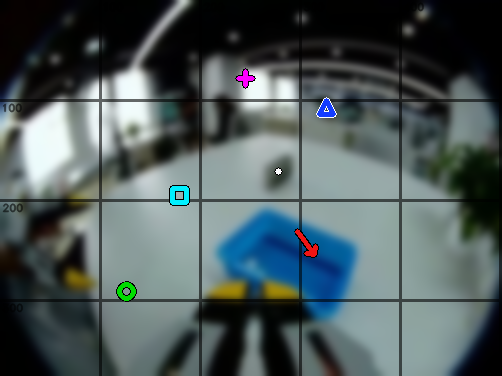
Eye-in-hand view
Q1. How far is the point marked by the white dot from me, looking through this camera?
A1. approx. 440 mm

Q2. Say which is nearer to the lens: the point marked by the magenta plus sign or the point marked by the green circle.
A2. the point marked by the green circle

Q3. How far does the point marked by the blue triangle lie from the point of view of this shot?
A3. approx. 4285 mm

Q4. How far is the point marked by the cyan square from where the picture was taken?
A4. approx. 441 mm

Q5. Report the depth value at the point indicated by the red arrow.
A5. approx. 251 mm

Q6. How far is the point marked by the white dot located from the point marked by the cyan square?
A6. approx. 284 mm

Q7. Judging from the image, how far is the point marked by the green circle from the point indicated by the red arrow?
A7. approx. 325 mm

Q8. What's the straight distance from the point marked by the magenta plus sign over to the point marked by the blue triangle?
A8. approx. 2672 mm

